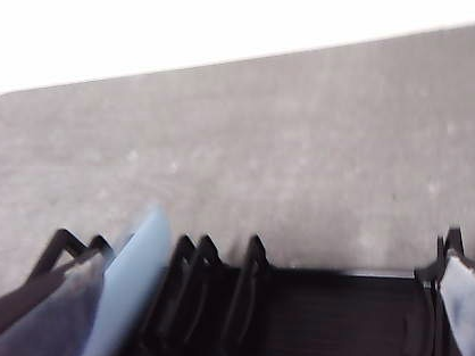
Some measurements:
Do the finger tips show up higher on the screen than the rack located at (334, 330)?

yes

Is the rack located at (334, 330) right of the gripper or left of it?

right

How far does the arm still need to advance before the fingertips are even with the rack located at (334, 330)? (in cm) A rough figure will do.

25 centimeters

